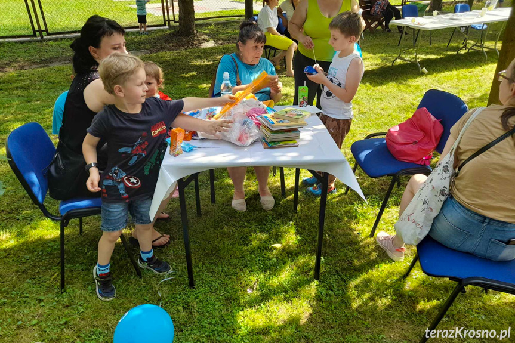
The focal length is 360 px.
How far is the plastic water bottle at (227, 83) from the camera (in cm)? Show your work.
Endpoints: (226, 71), (226, 94)
Actual size ~ 19.3 cm
Size in the image = 94 - 71 = 23 px
Depth = focal length * actual size / size in the image = 360 * 19.3 / 23 = 302.1 cm
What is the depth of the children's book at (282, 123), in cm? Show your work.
Endpoints: (257, 116), (305, 126)
Actual size ~ 31.9 cm
Size in the image = sqrt((305 - 257)**2 + (126 - 116)**2) = 49 px
Depth = focal length * actual size / size in the image = 360 * 31.9 / 49 = 234.4 cm
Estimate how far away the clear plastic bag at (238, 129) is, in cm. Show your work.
Endpoints: (231, 117), (258, 141)
Actual size ~ 23.5 cm
Size in the image = sqrt((258 - 231)**2 + (141 - 117)**2) = 36 px
Depth = focal length * actual size / size in the image = 360 * 23.5 / 36 = 235.0 cm
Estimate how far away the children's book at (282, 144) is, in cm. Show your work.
Endpoints: (262, 144), (298, 144)
Actual size ~ 24.0 cm
Size in the image = 298 - 262 = 36 px
Depth = focal length * actual size / size in the image = 360 * 24.0 / 36 = 240.0 cm
